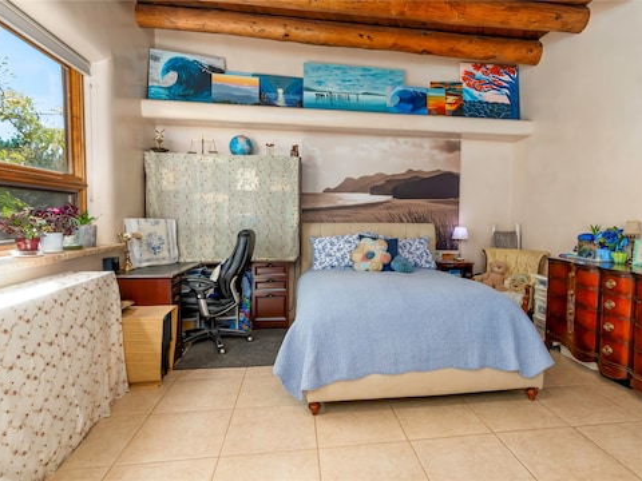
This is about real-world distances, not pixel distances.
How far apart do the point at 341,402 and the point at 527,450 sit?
1.19 m

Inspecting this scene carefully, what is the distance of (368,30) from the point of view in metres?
4.11

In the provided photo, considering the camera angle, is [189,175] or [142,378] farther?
[189,175]

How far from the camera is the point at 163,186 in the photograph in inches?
170

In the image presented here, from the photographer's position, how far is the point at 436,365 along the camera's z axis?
236 centimetres

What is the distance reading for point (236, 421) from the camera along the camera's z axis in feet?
7.80

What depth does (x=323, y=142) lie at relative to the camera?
472cm

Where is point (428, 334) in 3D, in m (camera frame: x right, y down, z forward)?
(0.73, 0.63, 2.37)

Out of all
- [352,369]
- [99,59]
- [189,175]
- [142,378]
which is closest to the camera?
[352,369]

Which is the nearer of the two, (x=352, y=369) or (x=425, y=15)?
(x=352, y=369)

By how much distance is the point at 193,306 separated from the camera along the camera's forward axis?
3714mm

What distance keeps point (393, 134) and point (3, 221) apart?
12.6 ft

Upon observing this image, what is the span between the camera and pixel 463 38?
4.15 m

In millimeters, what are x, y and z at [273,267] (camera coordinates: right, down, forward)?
(-538, 326, 4392)

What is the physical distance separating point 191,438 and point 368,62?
4.51m

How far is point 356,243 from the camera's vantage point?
158 inches

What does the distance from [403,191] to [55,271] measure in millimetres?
3705

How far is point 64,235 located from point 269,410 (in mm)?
1886

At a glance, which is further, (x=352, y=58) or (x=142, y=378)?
(x=352, y=58)

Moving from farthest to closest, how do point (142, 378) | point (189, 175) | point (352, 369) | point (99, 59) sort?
point (189, 175)
point (99, 59)
point (142, 378)
point (352, 369)

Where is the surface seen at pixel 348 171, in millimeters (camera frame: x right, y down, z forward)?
(382, -901, 4748)

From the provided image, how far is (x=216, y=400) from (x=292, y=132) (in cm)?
327

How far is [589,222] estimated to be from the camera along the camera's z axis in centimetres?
350
